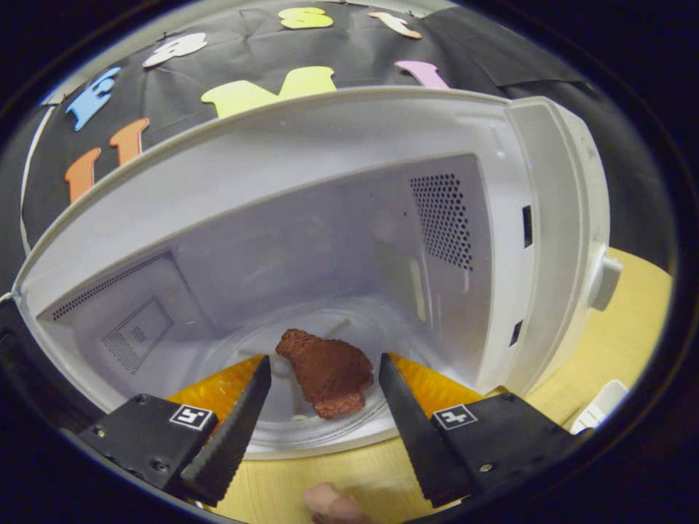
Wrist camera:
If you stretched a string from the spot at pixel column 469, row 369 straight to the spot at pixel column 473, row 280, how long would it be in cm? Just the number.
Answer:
8.8
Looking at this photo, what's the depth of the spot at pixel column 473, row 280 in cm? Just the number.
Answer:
12.7
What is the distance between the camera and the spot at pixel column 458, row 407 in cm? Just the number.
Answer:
6.8
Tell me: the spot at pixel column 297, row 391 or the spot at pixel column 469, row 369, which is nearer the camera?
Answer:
spot at pixel column 469, row 369
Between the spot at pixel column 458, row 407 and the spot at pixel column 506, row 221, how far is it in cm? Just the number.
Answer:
9.9
